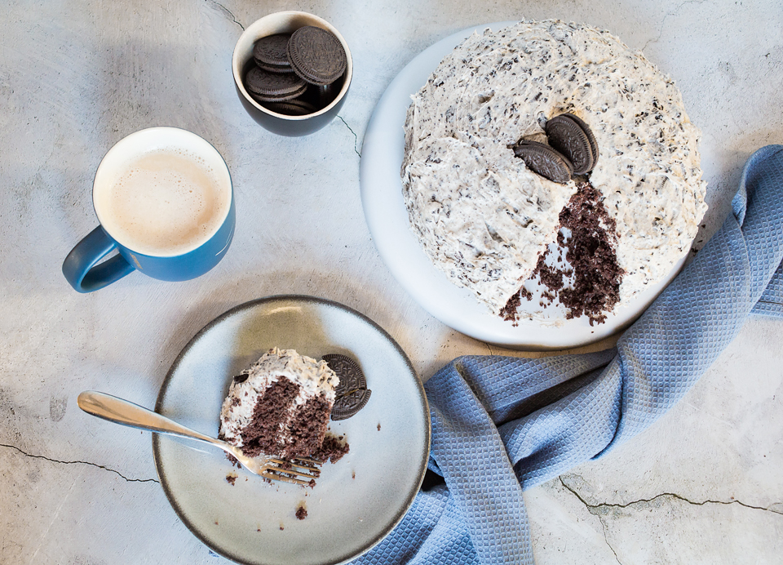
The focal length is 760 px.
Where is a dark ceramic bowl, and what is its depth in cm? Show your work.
Position in the image: (247, 60)
Edge pixels: (265, 16), (307, 134)
Span in the image = √((307 − 265)² + (134 − 16)²) = 125 px
Actual span ≈ 9.0 cm
Depth = focal length × actual span ÷ span in the image = 760 × 9.0 ÷ 125 = 54.7 cm
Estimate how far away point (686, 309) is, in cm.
60.2
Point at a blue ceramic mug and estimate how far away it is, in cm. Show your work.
Position in the image: (156, 211)
Edge pixels: (77, 289), (216, 150)
Span in the image = √((216 − 77)² + (289 − 150)²) = 197 px
Actual span ≈ 13.4 cm
Depth = focal length × actual span ÷ span in the image = 760 × 13.4 ÷ 197 = 51.7 cm
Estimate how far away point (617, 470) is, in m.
0.64
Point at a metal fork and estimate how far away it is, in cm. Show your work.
Position in the image: (173, 428)
Edge pixels: (80, 397), (315, 478)
Span in the image = √((315 − 80)² + (478 − 397)²) = 249 px
Actual span ≈ 17.4 cm
Depth = focal length × actual span ÷ span in the image = 760 × 17.4 ÷ 249 = 53.1 cm
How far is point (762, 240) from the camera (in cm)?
61.1
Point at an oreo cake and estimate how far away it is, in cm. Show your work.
Position in the image: (538, 209)
Edge pixels: (409, 108), (695, 231)
Span in the image = √((695 − 409)² + (231 − 108)²) = 311 px
Actual span ≈ 21.0 cm
Depth = focal length × actual span ÷ span in the image = 760 × 21.0 ÷ 311 = 51.3 cm
